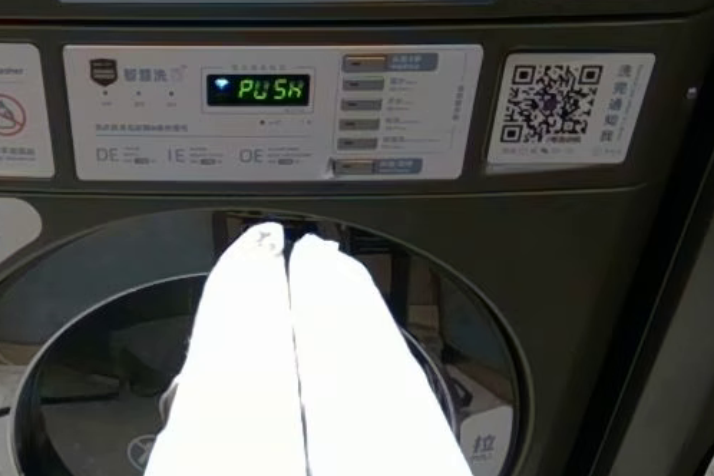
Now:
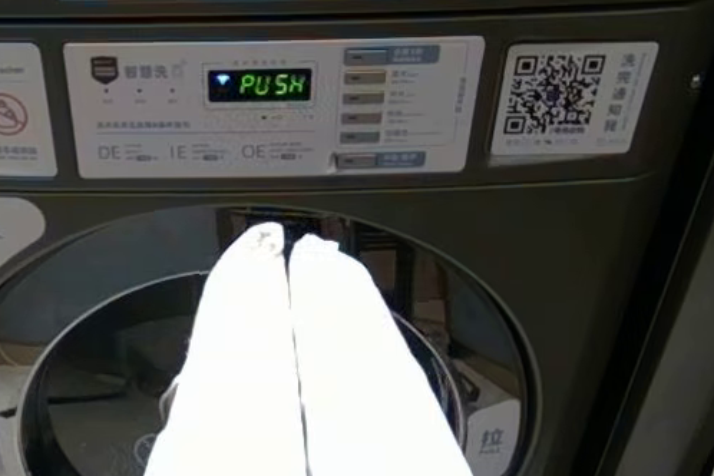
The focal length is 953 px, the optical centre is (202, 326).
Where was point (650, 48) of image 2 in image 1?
[646, 59]
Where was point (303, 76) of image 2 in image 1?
[301, 82]
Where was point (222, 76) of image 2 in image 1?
[221, 81]
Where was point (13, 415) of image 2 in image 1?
[7, 414]
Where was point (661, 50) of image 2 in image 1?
[658, 62]
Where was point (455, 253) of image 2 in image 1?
[450, 259]
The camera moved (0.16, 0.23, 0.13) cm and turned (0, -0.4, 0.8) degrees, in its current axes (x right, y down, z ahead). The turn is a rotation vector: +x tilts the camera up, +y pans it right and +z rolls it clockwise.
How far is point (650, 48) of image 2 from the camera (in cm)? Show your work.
Match in image 1: (646, 59)
Lens distortion: small
With the camera's turn undone = (646, 59) rotated by (0, 0.4, -0.8) degrees = (650, 52)
Parallax in y = 52 - 48 = 4 px, too small to triangulate
Estimated depth ≈ 63.2 cm
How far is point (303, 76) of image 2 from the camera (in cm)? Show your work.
Match in image 1: (301, 82)
Lens distortion: small
With the camera's turn undone = (301, 82) rotated by (0, 0.4, -0.8) degrees = (304, 80)
Parallax in y = 80 - 76 = 4 px, too small to triangulate
Estimated depth ≈ 63.9 cm
